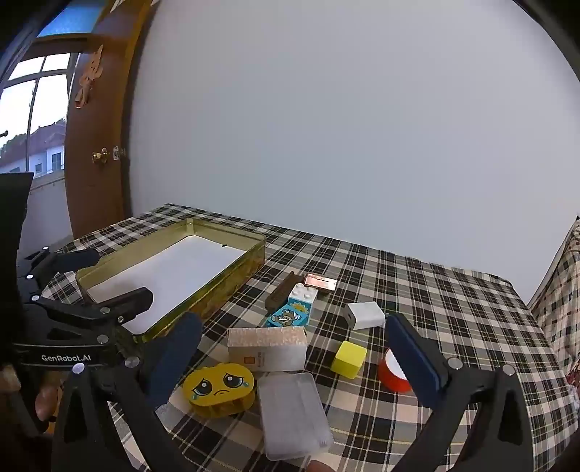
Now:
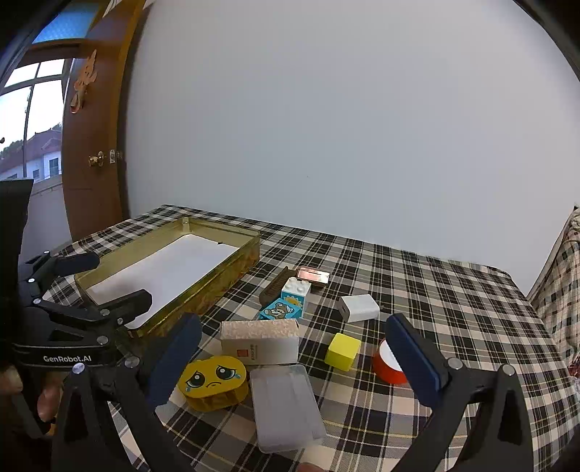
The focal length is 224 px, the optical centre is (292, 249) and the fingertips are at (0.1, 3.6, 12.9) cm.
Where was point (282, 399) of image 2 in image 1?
[290, 407]
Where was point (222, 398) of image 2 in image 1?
[229, 405]
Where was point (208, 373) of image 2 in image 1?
[215, 381]
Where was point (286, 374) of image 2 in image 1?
[293, 382]
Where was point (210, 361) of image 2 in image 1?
[217, 369]
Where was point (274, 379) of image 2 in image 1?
[281, 386]
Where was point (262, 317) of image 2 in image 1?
[270, 324]
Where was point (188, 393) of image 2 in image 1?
[195, 401]
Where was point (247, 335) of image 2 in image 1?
[255, 343]
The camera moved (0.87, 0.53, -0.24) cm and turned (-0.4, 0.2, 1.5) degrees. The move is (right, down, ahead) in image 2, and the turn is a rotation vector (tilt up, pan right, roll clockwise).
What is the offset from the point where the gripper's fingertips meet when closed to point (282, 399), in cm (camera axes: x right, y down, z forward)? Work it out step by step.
In image 1: (290, 407)
Lens distortion: too large to triangulate
Depth by eye ≈ 14.3 cm
Right of the camera ≈ -0.8 cm
Down from the camera ≈ 11.4 cm
Offset = (right, down, depth) - fingertips = (-0.8, 11.4, 14.3) - (0.1, 3.6, 12.9) = (-0.9, 7.8, 1.4) cm
Between the fingers? no
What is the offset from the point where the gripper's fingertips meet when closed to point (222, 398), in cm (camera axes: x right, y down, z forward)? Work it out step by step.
In image 1: (229, 405)
Lens distortion: too large to triangulate
Depth by eye ≈ 13.7 cm
Right of the camera ≈ -5.4 cm
Down from the camera ≈ 11.3 cm
Offset = (right, down, depth) - fingertips = (-5.4, 11.3, 13.7) - (0.1, 3.6, 12.9) = (-5.5, 7.7, 0.8) cm
Between the fingers? no
